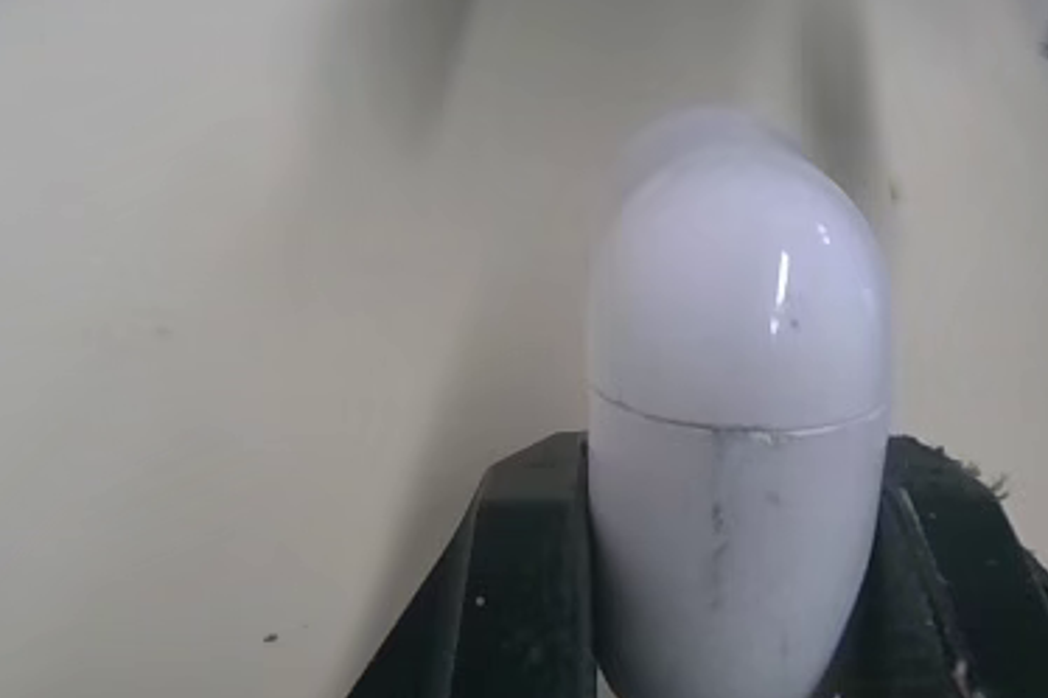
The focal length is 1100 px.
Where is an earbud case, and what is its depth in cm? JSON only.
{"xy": [735, 466], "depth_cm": 6.9}
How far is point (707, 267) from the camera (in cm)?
6.9
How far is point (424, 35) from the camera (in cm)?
19.5
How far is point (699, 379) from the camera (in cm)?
6.8
